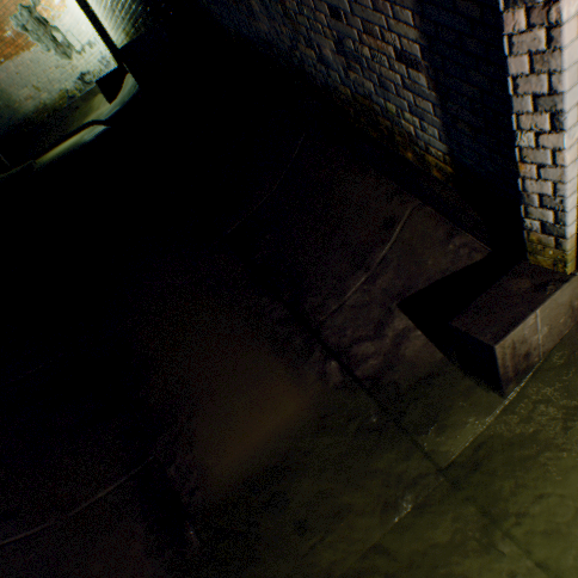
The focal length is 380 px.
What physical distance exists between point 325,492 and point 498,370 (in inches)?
57.6

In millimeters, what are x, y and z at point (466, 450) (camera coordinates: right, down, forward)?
(1210, 1120, 2602)

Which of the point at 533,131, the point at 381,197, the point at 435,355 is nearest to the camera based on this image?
the point at 533,131

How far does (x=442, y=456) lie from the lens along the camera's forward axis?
2.62 m

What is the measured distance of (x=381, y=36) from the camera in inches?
107

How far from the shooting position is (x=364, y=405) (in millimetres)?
2986

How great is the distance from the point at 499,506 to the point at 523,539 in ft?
0.63

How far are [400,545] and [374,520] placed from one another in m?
0.22

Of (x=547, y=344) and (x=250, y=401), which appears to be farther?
(x=250, y=401)

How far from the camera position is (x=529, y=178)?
220 centimetres

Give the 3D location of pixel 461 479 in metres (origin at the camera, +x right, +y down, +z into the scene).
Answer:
(1.13, 1.27, 2.49)

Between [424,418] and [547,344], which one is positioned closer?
[547,344]

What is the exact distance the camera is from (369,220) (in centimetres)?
348

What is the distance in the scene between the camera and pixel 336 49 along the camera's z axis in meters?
3.16

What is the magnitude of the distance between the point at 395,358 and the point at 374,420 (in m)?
0.51

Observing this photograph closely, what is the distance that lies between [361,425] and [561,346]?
146 cm

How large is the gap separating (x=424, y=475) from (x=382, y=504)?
361 mm

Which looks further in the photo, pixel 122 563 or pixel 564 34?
pixel 122 563

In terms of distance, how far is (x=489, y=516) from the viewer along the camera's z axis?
2.38 meters

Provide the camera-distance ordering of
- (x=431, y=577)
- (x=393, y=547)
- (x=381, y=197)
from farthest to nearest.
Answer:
(x=381, y=197) > (x=393, y=547) > (x=431, y=577)

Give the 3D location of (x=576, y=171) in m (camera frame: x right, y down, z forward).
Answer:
(1.45, -0.58, 2.05)

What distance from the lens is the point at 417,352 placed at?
2976 millimetres

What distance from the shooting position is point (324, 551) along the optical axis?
2.55m
